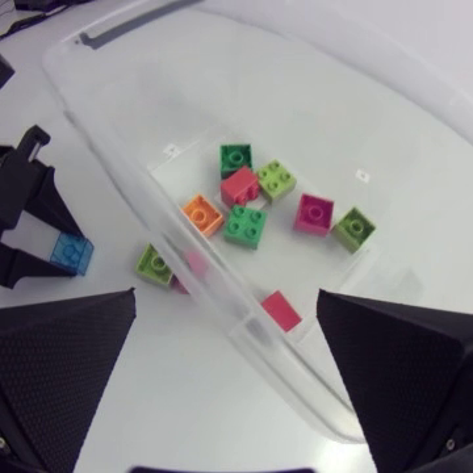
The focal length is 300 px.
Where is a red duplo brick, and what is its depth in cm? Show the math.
Pixel: (239, 185)
Edge pixels: (224, 200), (255, 178)
Apparent size = sqrt((255 - 224)^2 + (200 - 178)^2) = 38 px
Actual size ≈ 3.6 cm
Distance = focal length * actual size / apparent size = 300 * 3.6 / 38 = 28.4 cm
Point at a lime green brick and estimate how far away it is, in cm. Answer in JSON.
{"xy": [277, 183], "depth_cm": 29.3}
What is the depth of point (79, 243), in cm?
25.0
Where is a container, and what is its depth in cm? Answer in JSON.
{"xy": [184, 78], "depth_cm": 40.7}
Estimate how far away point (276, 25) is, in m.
0.509
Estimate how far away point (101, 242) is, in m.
0.272
